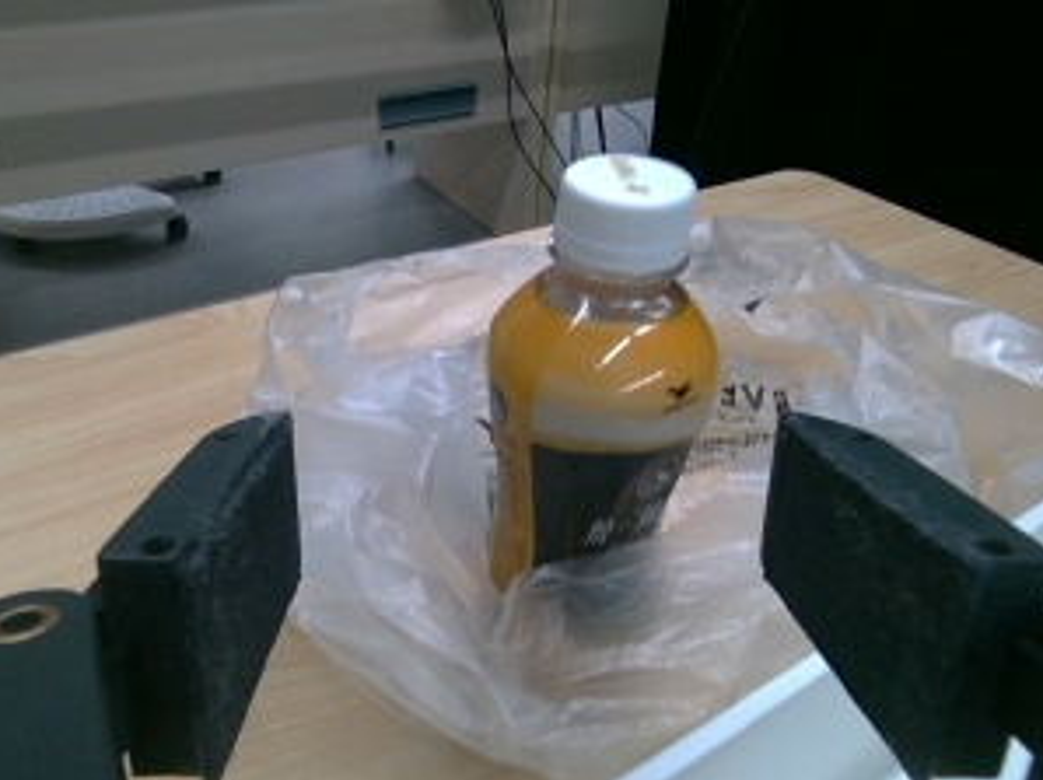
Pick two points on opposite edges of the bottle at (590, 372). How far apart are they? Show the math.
Actual span ≈ 5.5 cm
Edge pixels: (488, 372), (719, 372)
Apparent span = 719 - 488 = 231 px
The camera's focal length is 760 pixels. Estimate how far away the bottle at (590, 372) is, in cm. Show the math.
Distance from the camera = focal length × actual span / apparent span = 760 × 5.5 / 231 = 18.1 cm
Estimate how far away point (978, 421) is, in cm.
29.8
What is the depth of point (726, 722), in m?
0.159
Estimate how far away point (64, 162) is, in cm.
122.2
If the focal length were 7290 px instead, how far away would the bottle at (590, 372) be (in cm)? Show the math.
Distance from the camera = focal length × actual span / apparent span = 7290 × 5.5 / 231 = 173.6 cm
